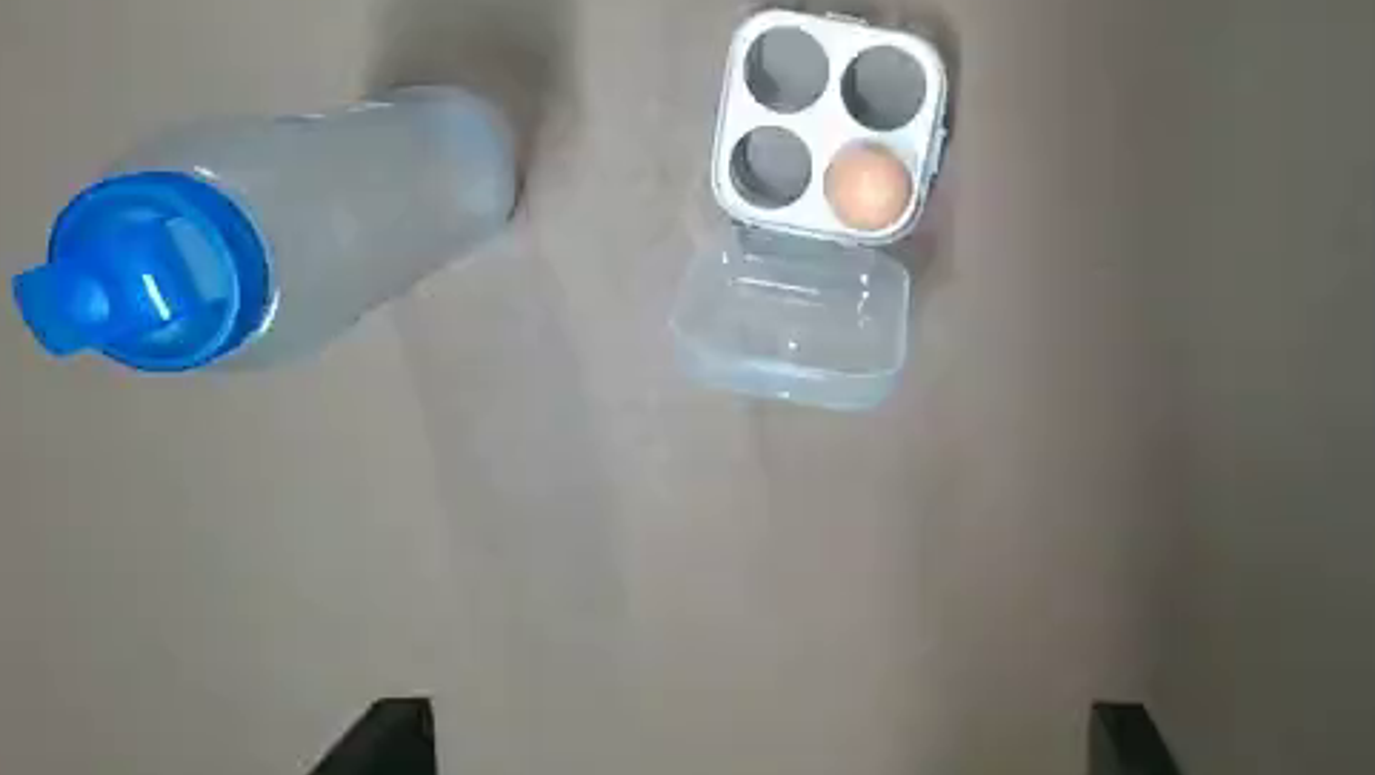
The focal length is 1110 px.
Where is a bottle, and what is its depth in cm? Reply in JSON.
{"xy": [235, 241], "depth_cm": 34.7}
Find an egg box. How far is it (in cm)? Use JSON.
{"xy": [833, 101], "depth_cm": 53.3}
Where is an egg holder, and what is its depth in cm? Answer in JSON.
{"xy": [796, 307], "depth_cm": 52.0}
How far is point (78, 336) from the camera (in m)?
0.34
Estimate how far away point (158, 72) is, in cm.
56.4
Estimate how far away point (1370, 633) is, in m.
0.64
